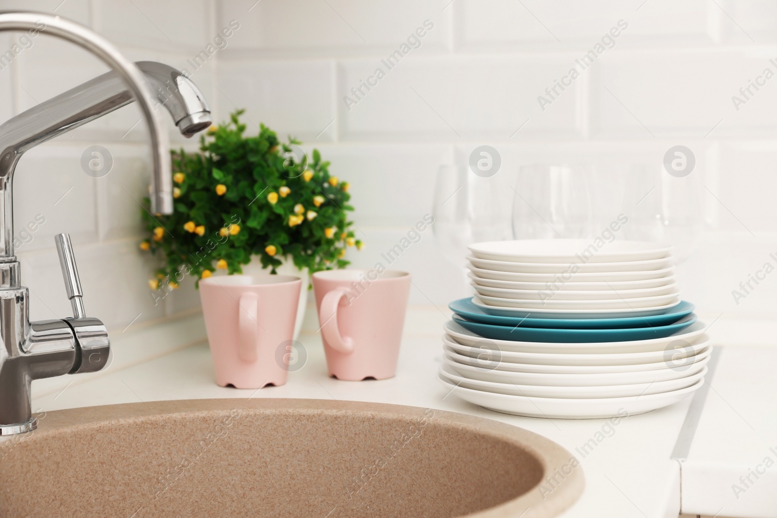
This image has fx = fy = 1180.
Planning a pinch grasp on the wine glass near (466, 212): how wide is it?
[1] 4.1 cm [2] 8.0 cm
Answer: [2] 8.0 cm
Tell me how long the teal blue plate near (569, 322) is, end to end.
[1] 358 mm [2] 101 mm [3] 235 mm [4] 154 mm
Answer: [3] 235 mm
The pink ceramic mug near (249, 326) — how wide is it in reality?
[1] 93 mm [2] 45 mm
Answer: [1] 93 mm
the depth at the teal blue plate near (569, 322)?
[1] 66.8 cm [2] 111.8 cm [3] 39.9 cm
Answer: [2] 111.8 cm
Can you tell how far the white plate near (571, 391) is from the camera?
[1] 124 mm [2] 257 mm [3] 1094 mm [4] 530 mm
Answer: [3] 1094 mm
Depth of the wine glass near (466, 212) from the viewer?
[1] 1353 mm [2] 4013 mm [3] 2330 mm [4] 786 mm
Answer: [1] 1353 mm
